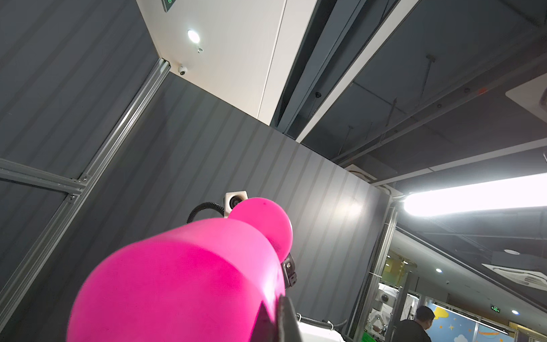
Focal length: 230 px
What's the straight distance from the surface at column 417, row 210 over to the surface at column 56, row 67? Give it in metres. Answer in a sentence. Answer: The Euclidean distance from the surface at column 417, row 210 to the surface at column 56, row 67 measures 1.06 metres.
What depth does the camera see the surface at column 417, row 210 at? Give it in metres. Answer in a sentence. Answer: From the lens, the surface at column 417, row 210 is about 0.77 metres away.
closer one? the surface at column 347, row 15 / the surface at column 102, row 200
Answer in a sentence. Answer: Looking at the surface at column 347, row 15 and the surface at column 102, row 200, what sits nearer the lens is the surface at column 102, row 200.
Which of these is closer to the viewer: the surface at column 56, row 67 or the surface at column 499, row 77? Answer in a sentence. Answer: Weighing the surface at column 56, row 67 against the surface at column 499, row 77 for camera distance, the nearer is the surface at column 56, row 67.
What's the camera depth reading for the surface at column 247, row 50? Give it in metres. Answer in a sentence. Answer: In this image, the depth of the surface at column 247, row 50 is roughly 2.22 metres.
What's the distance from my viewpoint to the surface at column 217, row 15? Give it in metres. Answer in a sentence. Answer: Relative to the camera, the surface at column 217, row 15 sits at a depth of 2.01 metres.
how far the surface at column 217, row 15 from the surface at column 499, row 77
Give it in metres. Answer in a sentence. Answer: The real-world distance between the surface at column 217, row 15 and the surface at column 499, row 77 is approximately 2.33 metres.
